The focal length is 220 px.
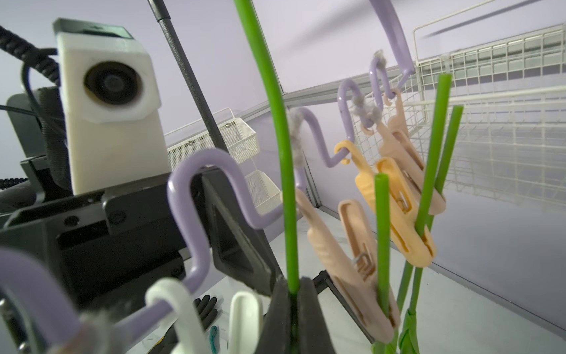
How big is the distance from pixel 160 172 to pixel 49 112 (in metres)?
0.090

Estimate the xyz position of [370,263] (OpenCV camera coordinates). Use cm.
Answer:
(4.2, 3.8, 10.6)

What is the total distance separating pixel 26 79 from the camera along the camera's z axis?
0.445 feet

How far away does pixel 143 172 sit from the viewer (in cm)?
13.7

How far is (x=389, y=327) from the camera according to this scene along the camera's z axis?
0.330ft

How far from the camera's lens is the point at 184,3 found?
0.579m

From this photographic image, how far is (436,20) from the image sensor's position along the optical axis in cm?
26.7

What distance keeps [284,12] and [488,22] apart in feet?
1.428

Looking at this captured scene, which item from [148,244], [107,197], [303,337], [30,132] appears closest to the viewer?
[303,337]

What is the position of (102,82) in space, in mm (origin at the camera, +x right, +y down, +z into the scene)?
(-80, -40, 101)

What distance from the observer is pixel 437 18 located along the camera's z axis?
267 mm

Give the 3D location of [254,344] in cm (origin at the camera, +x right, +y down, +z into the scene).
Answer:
(-1.2, 6.6, 9.9)

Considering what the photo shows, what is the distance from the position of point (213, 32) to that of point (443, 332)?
2.689 feet

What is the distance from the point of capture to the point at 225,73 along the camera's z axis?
2.153 ft

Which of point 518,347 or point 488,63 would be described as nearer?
point 488,63

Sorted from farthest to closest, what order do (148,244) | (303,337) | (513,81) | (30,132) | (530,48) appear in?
1. (513,81)
2. (530,48)
3. (30,132)
4. (148,244)
5. (303,337)

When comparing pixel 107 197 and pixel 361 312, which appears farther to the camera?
pixel 107 197

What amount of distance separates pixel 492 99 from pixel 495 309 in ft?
1.096

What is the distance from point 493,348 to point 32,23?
3.331 ft

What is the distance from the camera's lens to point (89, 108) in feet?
0.333

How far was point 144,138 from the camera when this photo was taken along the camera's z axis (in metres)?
0.127

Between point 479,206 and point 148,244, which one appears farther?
point 479,206
